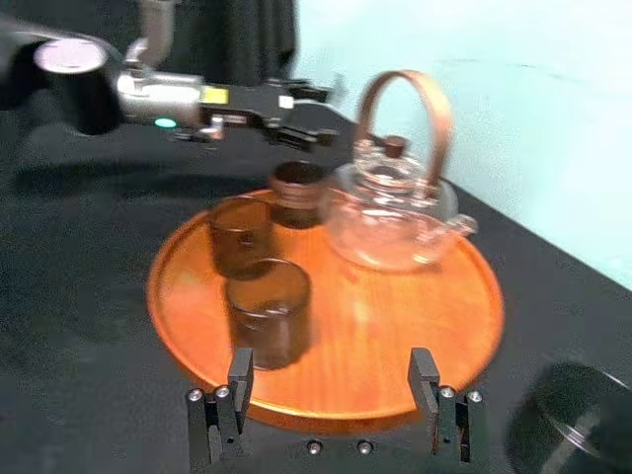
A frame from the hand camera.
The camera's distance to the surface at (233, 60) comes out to 102.7 centimeters.
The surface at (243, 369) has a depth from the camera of 16.4 centimeters.
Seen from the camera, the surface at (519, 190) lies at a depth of 50.1 centimeters.
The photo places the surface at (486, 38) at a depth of 50.4 centimeters.
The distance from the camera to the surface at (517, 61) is 47.0 centimeters.
